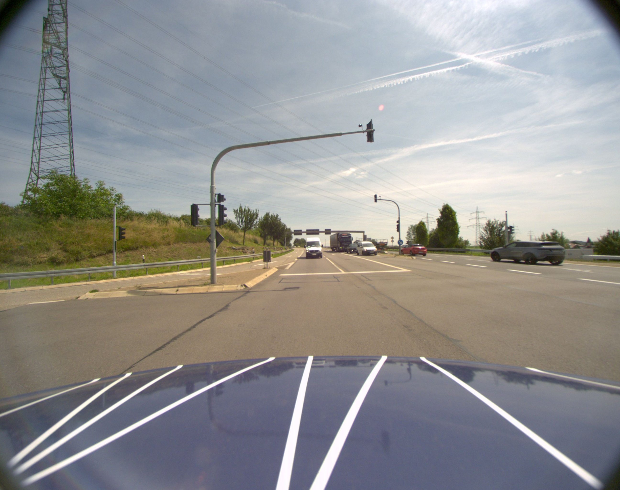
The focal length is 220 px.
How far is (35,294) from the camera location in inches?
400

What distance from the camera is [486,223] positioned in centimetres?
3346

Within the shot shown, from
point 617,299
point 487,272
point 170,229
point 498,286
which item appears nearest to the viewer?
point 617,299

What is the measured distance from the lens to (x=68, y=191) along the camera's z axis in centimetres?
1886

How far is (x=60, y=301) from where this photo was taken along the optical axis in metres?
7.64

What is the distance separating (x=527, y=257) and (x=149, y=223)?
109 ft

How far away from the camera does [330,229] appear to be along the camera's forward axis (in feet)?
262

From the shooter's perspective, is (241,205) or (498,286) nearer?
(498,286)

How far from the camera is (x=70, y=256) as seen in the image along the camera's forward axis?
15.0 m

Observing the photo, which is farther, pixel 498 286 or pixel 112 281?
pixel 112 281

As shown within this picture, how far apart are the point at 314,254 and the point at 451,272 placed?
15.8m

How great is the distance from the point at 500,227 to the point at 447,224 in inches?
351

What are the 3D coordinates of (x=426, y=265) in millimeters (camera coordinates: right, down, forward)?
(8178, 1258, 15420)

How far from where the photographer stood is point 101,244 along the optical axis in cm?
1695

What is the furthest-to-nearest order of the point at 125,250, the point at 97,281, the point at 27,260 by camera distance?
the point at 125,250, the point at 27,260, the point at 97,281

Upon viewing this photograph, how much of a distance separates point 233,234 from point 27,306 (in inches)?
996

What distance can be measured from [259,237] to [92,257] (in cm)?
3269

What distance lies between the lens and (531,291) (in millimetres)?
7005

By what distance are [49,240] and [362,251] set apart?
28174mm

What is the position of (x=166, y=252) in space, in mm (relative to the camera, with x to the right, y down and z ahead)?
(-12832, 409, 19294)

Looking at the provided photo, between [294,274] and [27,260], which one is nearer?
[294,274]

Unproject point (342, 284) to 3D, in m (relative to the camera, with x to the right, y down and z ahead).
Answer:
(1.33, 1.56, 9.32)

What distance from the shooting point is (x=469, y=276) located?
1021 cm
